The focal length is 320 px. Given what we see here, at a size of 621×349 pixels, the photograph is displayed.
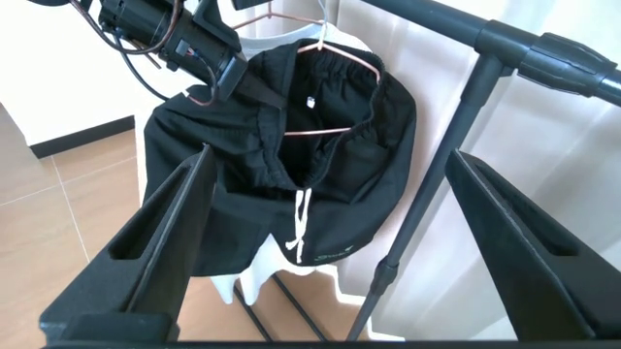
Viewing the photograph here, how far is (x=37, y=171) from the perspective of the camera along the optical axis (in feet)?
5.69

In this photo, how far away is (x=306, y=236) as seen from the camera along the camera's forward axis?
557 millimetres

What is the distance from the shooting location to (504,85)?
0.50 meters

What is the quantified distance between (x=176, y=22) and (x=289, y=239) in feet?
1.22

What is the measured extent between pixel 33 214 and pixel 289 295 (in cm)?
133.2

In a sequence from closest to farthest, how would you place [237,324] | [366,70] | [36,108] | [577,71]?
[577,71] < [366,70] < [237,324] < [36,108]

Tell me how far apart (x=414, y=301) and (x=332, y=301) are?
1.312ft

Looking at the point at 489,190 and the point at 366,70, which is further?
the point at 366,70

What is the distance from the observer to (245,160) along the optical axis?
456mm

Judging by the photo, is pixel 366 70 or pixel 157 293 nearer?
pixel 157 293

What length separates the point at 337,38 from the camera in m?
0.50

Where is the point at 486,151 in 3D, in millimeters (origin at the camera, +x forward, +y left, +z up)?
(563, -327, 42)

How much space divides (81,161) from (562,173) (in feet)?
7.19

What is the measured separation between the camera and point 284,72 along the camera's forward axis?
0.43 meters

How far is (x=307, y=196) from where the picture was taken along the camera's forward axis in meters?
0.49

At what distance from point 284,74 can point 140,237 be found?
1.180ft

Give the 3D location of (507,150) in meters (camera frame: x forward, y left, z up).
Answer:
(0.545, -0.355, 0.042)

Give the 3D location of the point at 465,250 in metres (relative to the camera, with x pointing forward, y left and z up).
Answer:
(0.736, -0.377, -0.180)

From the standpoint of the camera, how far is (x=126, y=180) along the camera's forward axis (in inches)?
69.59

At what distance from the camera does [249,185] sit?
0.48 m

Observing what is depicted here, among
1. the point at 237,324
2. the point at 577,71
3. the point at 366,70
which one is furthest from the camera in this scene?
the point at 237,324

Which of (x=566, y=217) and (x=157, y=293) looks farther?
(x=566, y=217)

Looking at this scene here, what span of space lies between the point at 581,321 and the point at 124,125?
8.006ft
